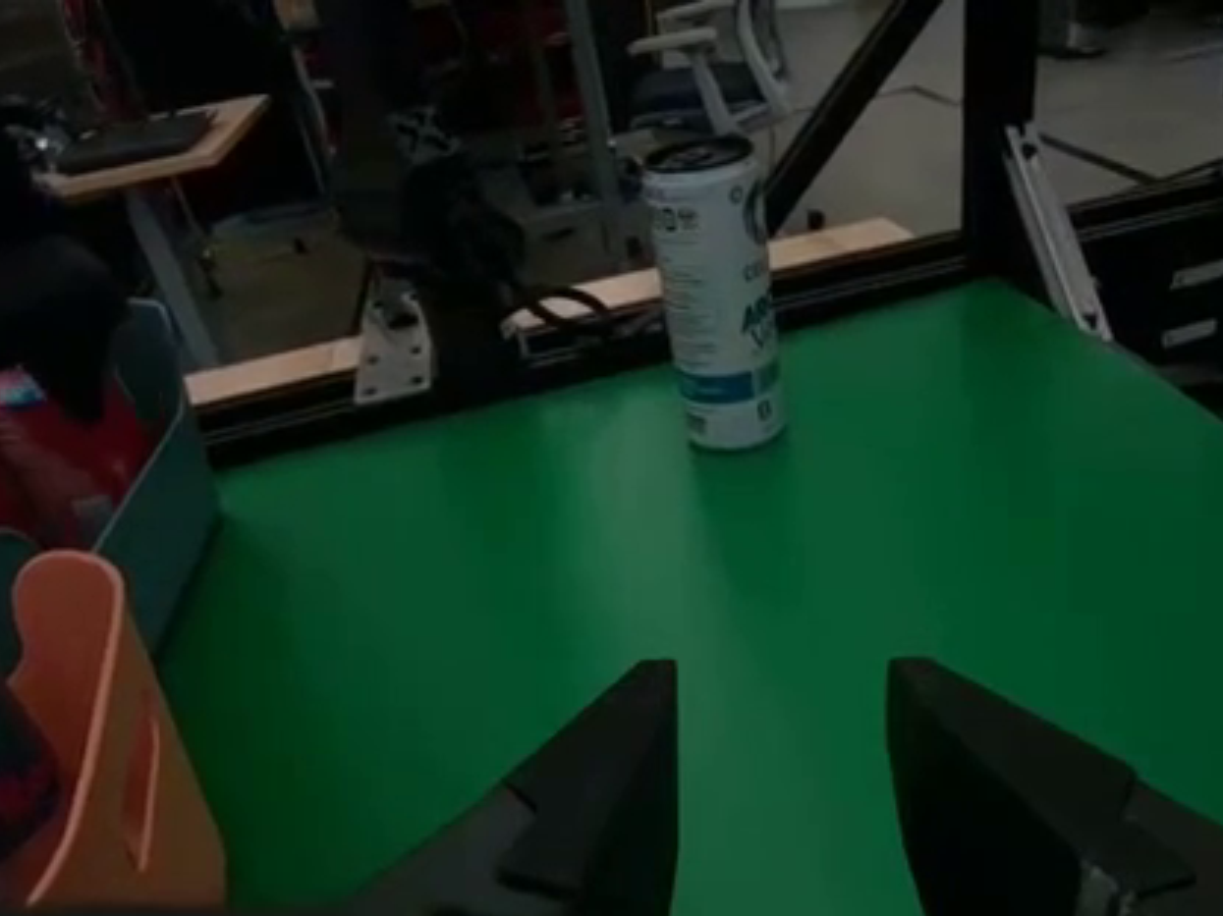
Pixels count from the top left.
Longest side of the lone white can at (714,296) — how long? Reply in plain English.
The estimated length of the lone white can at (714,296) is 16 cm.
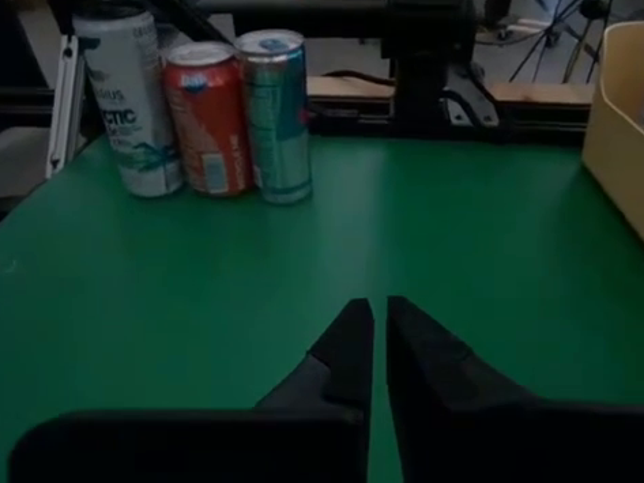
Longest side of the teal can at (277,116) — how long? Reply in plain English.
The estimated length of the teal can at (277,116) is 14 cm.
